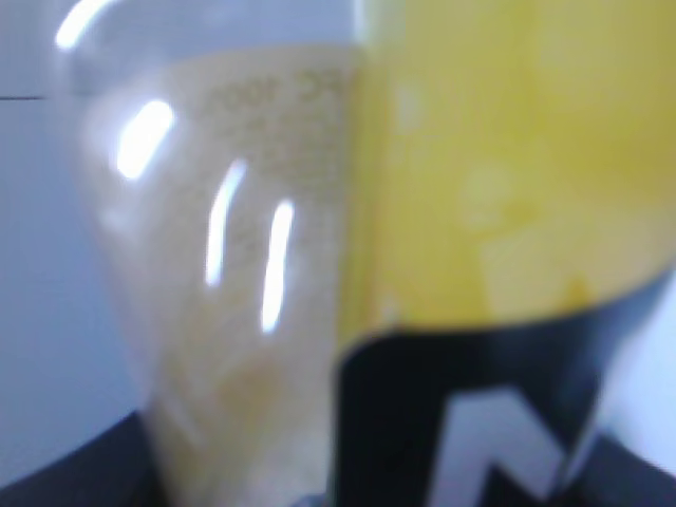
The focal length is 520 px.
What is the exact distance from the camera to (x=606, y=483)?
6.6 cm

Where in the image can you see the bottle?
[466,211]

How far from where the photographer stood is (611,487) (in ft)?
0.211

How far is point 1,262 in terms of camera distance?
22.1 centimetres

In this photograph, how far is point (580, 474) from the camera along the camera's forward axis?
0.068m
